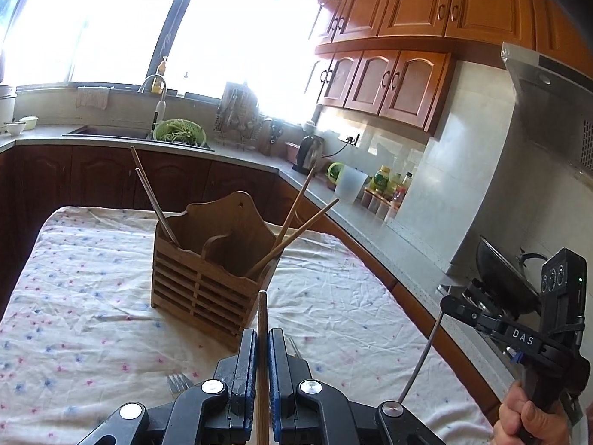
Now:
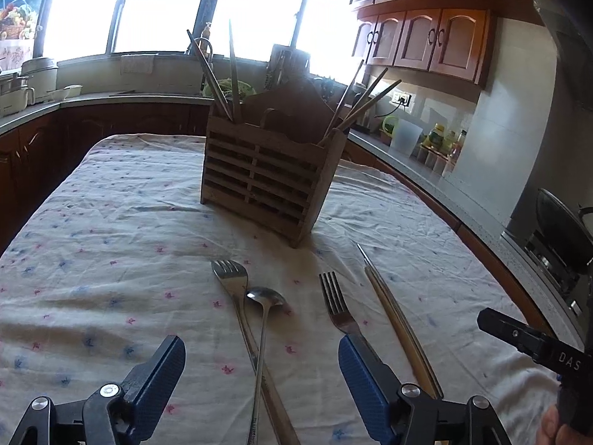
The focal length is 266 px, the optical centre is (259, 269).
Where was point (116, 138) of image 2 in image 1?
[68, 210]
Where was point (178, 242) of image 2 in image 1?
[137, 358]
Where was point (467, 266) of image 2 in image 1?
[397, 334]
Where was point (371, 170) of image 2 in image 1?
[311, 234]
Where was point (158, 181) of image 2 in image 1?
[111, 277]
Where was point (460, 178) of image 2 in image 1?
[402, 225]
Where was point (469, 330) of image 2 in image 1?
hidden
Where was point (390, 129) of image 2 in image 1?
[335, 175]
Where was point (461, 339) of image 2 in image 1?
hidden
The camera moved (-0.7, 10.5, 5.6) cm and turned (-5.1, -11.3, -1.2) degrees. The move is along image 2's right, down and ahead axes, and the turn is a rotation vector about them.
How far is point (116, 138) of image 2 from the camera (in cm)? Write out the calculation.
Same point in image 1: (68, 210)
Lens distortion: too large to triangulate
Depth by eye ~ 46.4 cm
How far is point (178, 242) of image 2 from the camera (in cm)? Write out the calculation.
Same point in image 1: (137, 358)
Lens distortion: too large to triangulate
Depth by eye ~ 25.7 cm
